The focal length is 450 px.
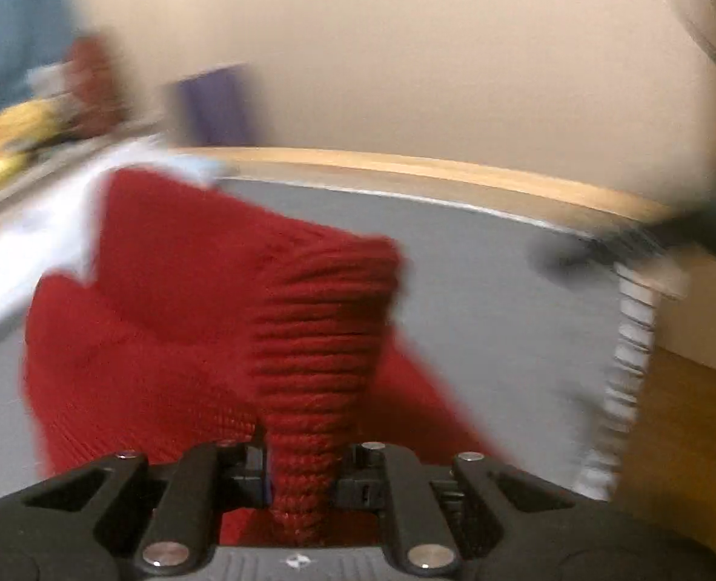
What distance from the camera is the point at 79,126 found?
1328mm

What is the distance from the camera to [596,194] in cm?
59.6

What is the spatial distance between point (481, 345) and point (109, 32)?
5.181ft

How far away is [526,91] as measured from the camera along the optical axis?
2.879ft

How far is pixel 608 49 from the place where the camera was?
705mm

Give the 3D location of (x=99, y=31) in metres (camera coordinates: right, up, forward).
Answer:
(-0.910, 0.978, 1.263)

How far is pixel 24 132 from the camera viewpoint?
1136mm

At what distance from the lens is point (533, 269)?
1.813 ft

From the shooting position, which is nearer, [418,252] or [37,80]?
[418,252]

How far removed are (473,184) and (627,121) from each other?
1.451 feet

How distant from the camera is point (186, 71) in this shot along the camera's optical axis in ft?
4.82

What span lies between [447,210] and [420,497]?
26.35 inches

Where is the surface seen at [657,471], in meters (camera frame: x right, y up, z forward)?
(0.562, -0.315, 0.646)

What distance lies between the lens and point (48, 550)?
4.8cm

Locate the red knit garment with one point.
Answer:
[205,321]

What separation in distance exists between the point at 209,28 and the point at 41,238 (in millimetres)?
980

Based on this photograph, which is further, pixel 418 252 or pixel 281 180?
pixel 281 180

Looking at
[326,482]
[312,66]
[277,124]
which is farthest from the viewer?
[277,124]
